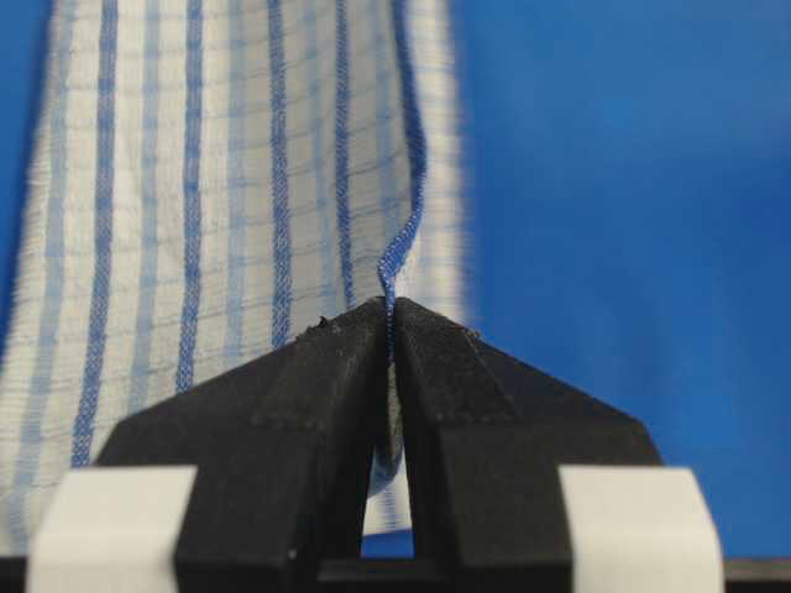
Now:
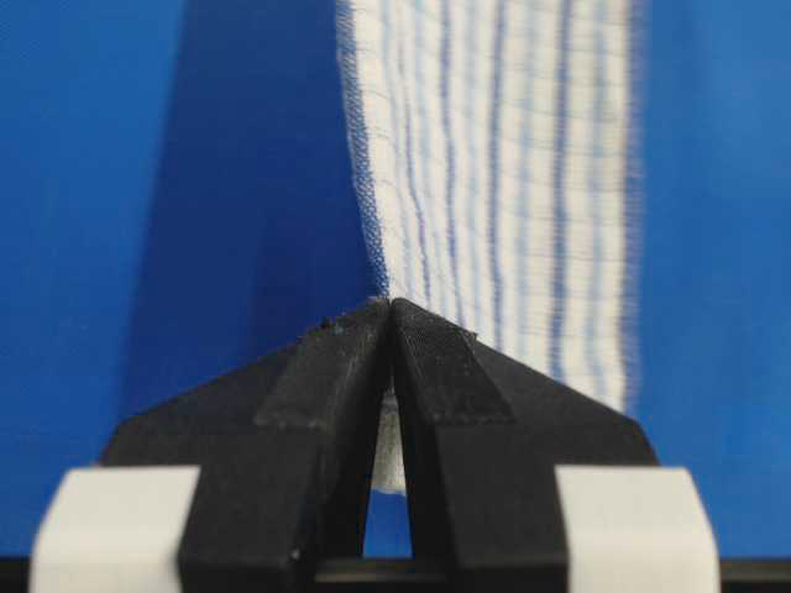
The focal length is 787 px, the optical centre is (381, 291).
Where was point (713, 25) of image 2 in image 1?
[490, 30]
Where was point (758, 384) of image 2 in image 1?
[571, 371]
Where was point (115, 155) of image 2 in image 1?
out of view
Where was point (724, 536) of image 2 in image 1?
hidden
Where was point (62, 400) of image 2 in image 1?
out of view
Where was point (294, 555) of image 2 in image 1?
on the gripper
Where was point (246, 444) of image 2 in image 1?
on the gripper
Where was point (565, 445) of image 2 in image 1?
on the gripper
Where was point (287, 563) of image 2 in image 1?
on the gripper
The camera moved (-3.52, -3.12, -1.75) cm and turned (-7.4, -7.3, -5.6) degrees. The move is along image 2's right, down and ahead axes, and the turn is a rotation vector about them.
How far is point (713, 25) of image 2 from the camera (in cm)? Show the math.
In image 1: (490, 30)
Lens distortion: small
Corrected for the turn = (490, 30) rotated by (7.4, 7.3, 5.6) degrees = (636, -80)
Shift in y = -80 - 25 = -105 px
Pixels from centre = -80 - 291 = -371 px
Depth = (focal length * move down - pixels from centre * move ahead) / shift = (787 * (-3.12) - (-371) * (-1.75)) / (-105) = (-2455.44 - 649.25) / (-105) = -3104.69 / (-105) = 29.6 cm
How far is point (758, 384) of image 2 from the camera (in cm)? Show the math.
In image 1: (571, 371)
Lens distortion: small
Corrected for the turn = (571, 371) rotated by (7.4, 7.3, 5.6) degrees = (675, 294)
Shift in y = 294 - 384 = -90 px
Pixels from centre = 294 - 291 = 3 px
Depth = (focal length * move down - pixels from centre * move ahead) / shift = (787 * (-3.12) - 3 * (-1.75)) / (-90) = (-2455.44 - (-5.25)) / (-90) = -2450.19 / (-90) = 27.2 cm
